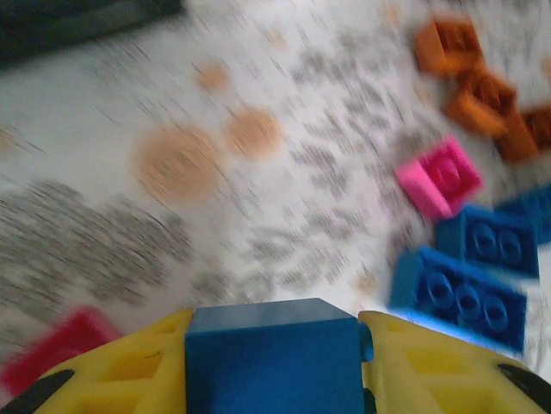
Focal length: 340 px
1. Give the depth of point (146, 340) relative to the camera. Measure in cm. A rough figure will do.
about 8 centimetres
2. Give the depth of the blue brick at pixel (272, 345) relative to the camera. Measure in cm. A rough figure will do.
about 7 centimetres
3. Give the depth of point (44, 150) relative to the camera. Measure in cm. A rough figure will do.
about 15 centimetres
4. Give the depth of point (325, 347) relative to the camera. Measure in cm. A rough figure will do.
about 8 centimetres
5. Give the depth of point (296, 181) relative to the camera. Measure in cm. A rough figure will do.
about 18 centimetres
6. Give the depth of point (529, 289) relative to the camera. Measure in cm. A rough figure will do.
about 20 centimetres
